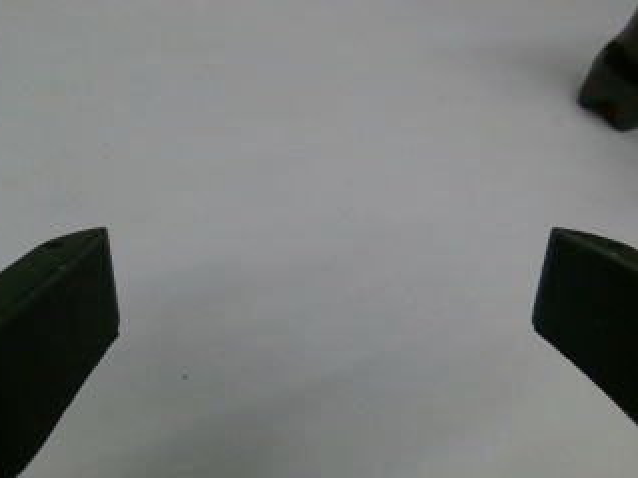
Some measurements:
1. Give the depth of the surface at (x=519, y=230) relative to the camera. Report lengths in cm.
It's roughly 23.1 cm from the lens.
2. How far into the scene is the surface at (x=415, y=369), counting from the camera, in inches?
Depth: 6.8 in.
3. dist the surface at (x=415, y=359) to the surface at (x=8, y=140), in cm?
It comes to 20.4 cm.
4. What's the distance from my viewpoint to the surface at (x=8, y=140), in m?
Depth: 0.190 m.
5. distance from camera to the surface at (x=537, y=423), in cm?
The camera is 17.2 cm from the surface at (x=537, y=423).
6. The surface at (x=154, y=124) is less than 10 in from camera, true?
yep
